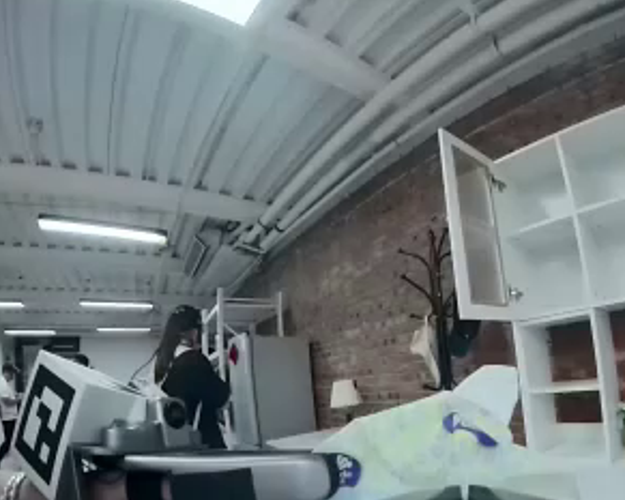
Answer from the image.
In camera coordinates, the spot at column 396, row 116 has a depth of 1.91 m.
The real-world distance between the spot at column 596, row 333 and the spot at column 175, row 271 is approximately 4.84 m.
Of the two, the spot at column 553, row 101 and the spot at column 596, row 333, the one nearest the camera is the spot at column 596, row 333.
Measured point to point, the spot at column 542, row 417 and the spot at column 617, row 142 are 1.10 m apart.
The distance separating the spot at column 338, row 52 and the spot at column 553, row 101 is roughly 1.22 m.
The depth of the spot at column 542, row 417 is 0.84 m.
